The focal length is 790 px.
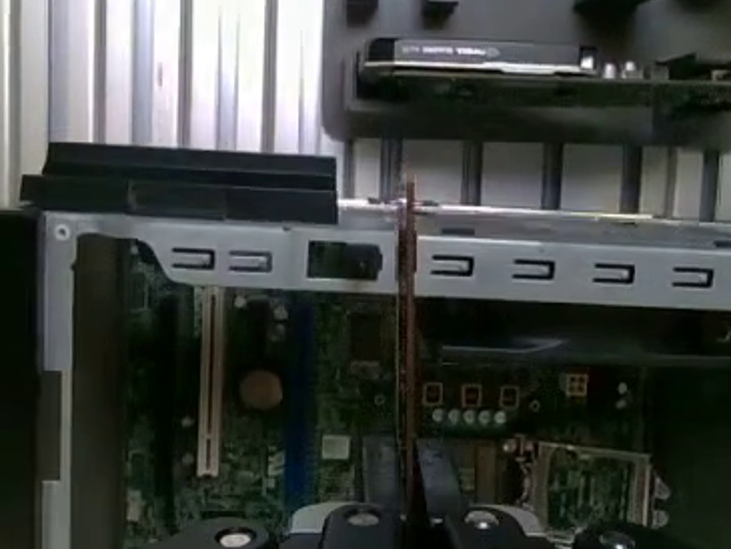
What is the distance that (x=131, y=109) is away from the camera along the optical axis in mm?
364

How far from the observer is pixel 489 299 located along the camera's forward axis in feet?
0.773

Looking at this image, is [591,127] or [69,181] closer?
[69,181]

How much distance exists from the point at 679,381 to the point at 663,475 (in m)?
0.046

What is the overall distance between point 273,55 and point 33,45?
4.37 inches

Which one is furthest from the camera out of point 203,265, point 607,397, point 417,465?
point 607,397

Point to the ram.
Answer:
(407, 321)

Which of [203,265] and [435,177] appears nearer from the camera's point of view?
[203,265]

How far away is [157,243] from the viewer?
206mm

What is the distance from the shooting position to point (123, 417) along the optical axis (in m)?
0.372

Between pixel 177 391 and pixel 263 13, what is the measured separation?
0.181 metres

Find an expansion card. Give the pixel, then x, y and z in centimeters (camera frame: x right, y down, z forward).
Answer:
(507,63), at (5.3, -7.9, 29.4)

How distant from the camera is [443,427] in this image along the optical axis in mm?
381

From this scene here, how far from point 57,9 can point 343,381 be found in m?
0.218

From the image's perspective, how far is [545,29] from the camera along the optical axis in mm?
363

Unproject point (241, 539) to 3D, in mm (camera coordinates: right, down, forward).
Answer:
(-18, 37, 112)

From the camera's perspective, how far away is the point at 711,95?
1.037 ft

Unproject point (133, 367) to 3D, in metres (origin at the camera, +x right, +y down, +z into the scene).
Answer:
(-0.109, 0.043, 0.370)

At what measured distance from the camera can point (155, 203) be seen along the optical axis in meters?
0.221
